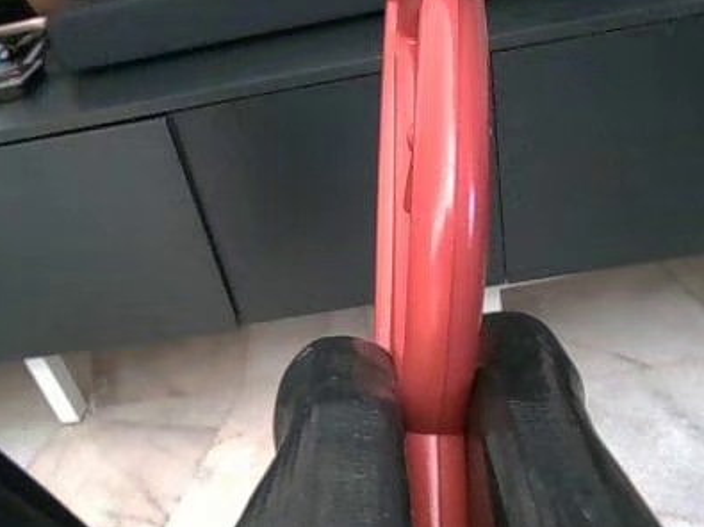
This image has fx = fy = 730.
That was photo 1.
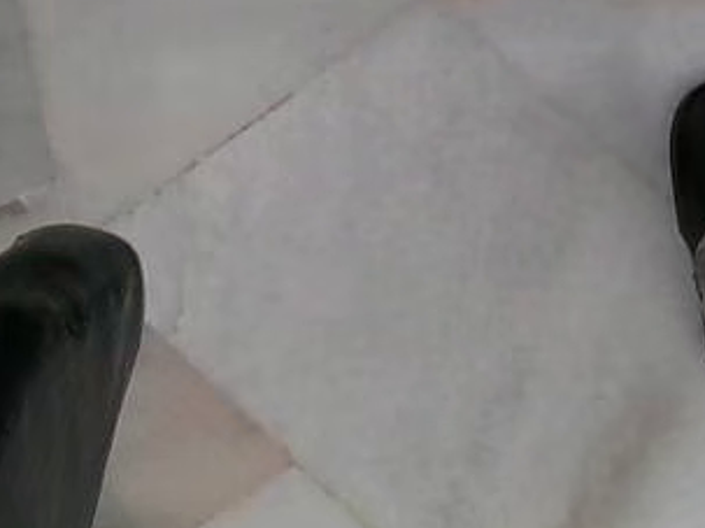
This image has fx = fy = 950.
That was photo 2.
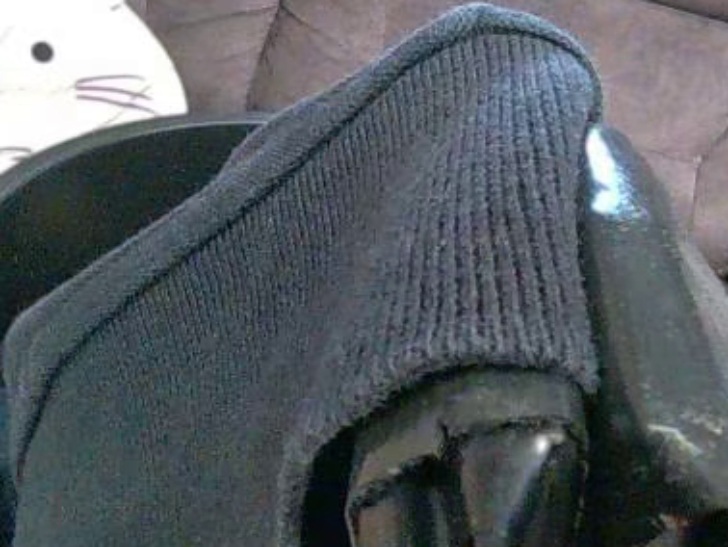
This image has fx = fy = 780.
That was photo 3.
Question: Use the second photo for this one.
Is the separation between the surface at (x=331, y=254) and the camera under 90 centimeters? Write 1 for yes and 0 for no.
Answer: 1

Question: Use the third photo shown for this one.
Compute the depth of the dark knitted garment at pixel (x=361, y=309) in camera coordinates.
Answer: 6.9 centimeters.

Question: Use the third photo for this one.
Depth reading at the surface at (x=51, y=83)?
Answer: 67.6 centimeters.

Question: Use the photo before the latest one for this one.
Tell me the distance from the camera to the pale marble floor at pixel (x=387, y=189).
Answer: 65.5 centimeters.

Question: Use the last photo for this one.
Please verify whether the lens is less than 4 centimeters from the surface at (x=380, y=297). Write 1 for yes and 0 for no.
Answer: 0

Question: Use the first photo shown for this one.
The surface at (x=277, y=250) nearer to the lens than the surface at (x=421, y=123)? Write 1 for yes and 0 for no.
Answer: 0

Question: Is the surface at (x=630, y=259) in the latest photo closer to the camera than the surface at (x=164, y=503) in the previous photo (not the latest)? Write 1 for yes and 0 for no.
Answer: 1

